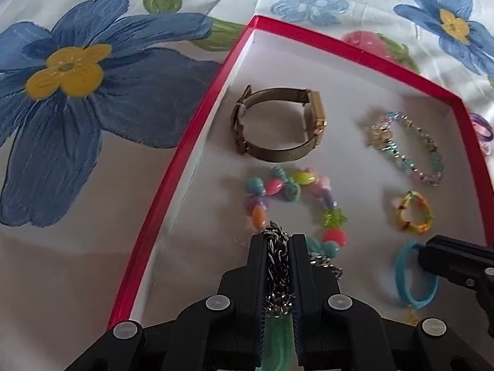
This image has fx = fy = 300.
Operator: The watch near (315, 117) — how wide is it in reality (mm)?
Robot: 57 mm.
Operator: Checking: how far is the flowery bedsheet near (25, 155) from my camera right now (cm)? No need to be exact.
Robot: 16 cm.
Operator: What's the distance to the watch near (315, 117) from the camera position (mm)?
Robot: 186 mm.
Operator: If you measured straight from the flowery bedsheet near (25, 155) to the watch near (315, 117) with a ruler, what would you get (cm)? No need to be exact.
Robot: 20 cm.
